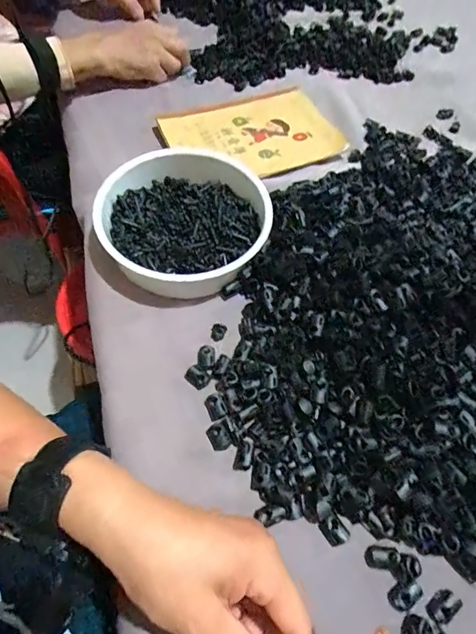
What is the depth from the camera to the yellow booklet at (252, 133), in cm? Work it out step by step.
Edges: (167, 147), (322, 114)
Real span across the line of sight ≈ 20.1 cm
Span in the image = √((322 − 167)² + (147 − 114)²) = 158 px
Focal length ≈ 410 px
Distance from the camera = focal length × real span / span in the image = 410 × 20.1 / 158 = 52.2 cm
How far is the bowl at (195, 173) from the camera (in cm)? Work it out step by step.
Edges: (92, 223), (272, 223)
Real span across the line of sight ≈ 17.7 cm
Span in the image = 272 − 92 = 180 px
Distance from the camera = focal length × real span / span in the image = 410 × 17.7 / 180 = 40.3 cm
